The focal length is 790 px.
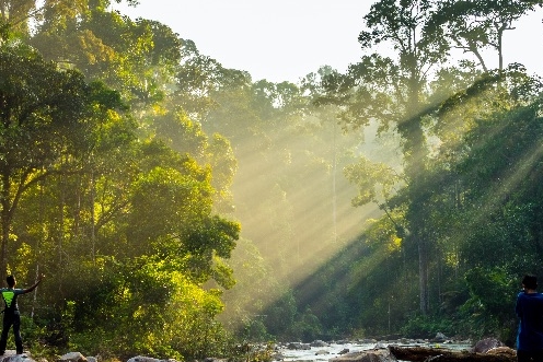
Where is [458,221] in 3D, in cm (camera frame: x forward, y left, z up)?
(4027, -945, -206)

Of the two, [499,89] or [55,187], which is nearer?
[55,187]

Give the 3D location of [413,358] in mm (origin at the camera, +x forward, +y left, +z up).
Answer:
(15787, -2840, -3553)

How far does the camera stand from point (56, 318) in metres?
25.7

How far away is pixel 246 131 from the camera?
64.1 m

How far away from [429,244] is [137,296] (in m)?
26.0

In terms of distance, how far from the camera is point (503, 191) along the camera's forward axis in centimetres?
3933

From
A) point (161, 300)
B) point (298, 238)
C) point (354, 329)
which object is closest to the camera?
point (161, 300)

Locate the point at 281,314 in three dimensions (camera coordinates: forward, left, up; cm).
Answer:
(5047, -67, -855)

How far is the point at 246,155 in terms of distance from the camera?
62.8m

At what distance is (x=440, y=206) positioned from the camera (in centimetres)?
4421

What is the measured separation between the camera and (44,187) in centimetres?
3038

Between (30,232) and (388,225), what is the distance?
87.1ft

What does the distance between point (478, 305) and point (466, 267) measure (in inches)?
279

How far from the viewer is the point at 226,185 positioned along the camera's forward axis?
4998 cm

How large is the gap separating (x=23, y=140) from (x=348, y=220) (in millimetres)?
42002

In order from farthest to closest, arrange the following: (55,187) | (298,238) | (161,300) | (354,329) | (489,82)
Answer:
(298,238), (354,329), (489,82), (55,187), (161,300)

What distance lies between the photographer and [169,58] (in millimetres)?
52623

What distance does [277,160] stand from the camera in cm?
6479

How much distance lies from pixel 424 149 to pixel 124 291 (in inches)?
1034

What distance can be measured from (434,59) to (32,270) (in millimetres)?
27901

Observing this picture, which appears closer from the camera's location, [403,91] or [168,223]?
[168,223]

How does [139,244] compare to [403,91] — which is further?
[403,91]
